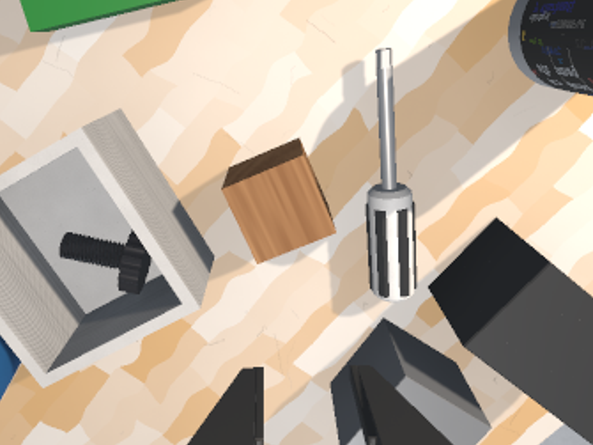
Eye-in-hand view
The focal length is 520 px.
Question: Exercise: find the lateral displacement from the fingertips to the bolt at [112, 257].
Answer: Left: 9.9 cm

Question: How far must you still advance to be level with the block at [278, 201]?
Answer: 12.7 cm

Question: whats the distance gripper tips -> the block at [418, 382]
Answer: 16.1 cm

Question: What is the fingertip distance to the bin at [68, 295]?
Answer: 22.7 cm

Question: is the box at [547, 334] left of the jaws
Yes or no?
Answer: No

